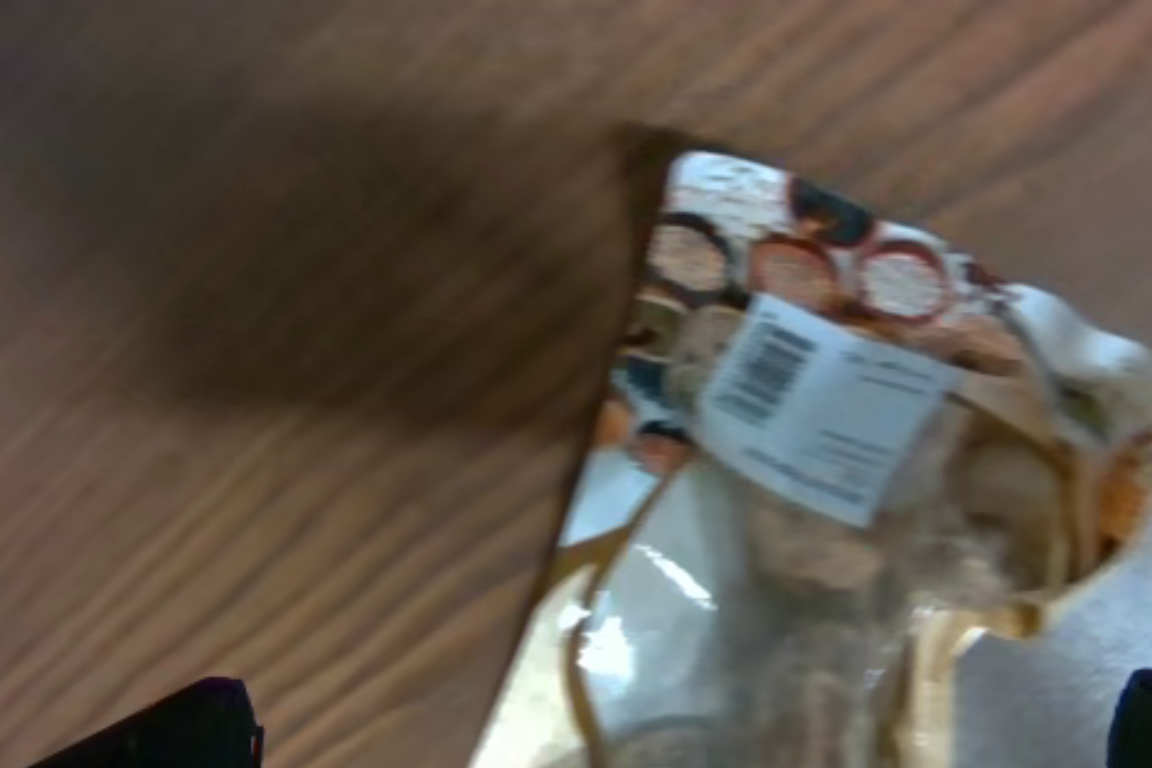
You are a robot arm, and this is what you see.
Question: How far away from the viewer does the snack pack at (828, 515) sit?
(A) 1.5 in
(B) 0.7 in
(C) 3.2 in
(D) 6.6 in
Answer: (D)

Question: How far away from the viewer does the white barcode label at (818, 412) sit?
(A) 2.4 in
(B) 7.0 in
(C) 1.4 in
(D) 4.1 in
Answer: (B)

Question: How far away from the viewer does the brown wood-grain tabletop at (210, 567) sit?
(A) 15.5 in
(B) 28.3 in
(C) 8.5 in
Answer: (C)

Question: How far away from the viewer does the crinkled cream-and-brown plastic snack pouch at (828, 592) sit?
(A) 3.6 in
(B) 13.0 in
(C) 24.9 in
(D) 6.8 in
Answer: (D)

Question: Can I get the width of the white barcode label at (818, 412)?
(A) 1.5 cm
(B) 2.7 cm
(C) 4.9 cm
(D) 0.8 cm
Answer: (C)

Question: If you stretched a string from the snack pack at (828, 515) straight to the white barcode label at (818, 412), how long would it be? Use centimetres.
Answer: 2.4 cm

